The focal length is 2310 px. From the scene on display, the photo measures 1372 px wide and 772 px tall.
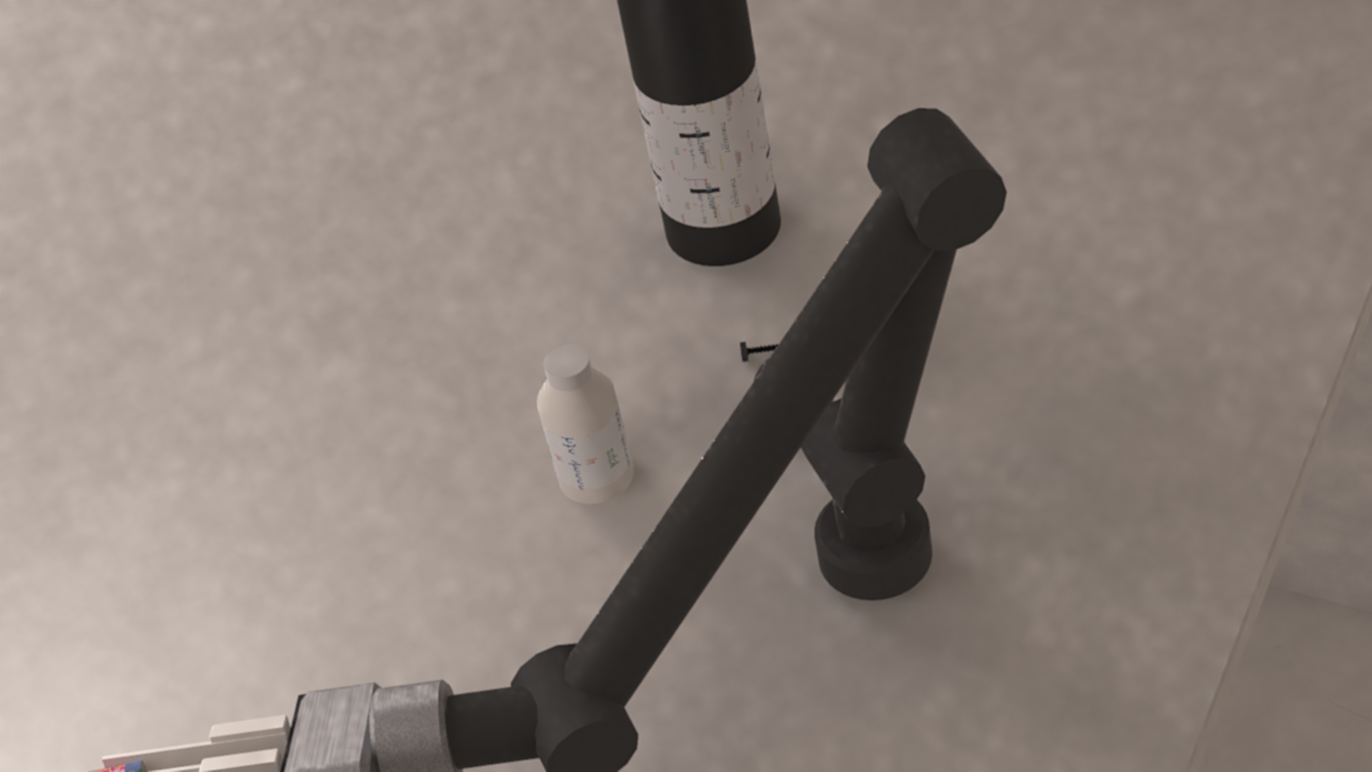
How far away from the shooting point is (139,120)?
193.8 centimetres

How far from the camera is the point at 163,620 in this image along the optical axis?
1555mm

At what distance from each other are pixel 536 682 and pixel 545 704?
17mm

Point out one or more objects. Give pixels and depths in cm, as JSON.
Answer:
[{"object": "bolt", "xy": [755, 350], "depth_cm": 163.7}]

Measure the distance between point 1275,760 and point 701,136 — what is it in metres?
1.05

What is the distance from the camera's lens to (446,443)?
5.348 ft

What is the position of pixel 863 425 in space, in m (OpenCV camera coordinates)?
(0.107, 0.024, 1.389)

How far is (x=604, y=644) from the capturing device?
51.50 inches

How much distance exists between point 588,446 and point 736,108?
0.27 m

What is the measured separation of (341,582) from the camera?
5.104ft

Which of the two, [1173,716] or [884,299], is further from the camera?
[1173,716]

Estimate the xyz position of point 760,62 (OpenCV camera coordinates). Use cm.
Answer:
(6.1, -26.2, 187.1)

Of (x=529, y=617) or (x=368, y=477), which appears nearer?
(x=529, y=617)

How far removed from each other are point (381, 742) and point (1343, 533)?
4.400ft

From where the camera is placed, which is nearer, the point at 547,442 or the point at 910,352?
the point at 910,352

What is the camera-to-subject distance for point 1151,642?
4.679ft

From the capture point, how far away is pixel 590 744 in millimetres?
1304

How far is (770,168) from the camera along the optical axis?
1689 mm
